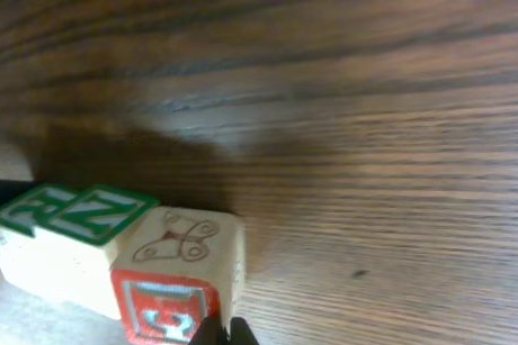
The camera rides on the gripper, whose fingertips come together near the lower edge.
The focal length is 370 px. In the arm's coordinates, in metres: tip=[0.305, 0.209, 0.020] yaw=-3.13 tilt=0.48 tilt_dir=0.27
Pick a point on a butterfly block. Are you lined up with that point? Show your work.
Butterfly block: pixel (177, 269)
Going straight down, the gripper lands at: (265, 265)
Gap right in the image ≈ -0.014 m
Gap up in the image ≈ 0.015 m
Image right, in the arm's axes = (cos(yaw), sin(yaw)) = (cos(-3.13), sin(-3.13)) = (-1.000, -0.012)
Image up, in the arm's axes = (-sin(yaw), cos(yaw)) = (0.012, -1.000)
Move = gap right * image right + gap up * image up = -0.014 * (-1.000, -0.012) + 0.015 * (0.012, -1.000) = (0.014, -0.015) m
New position = tip + move = (0.305, 0.209) + (0.014, -0.015) = (0.319, 0.194) m
Length of the move = sqrt(0.014^2 + (-0.015)^2) = 0.021 m
Lined up (within 0.02 m)? 0.021 >= 0.02, so no
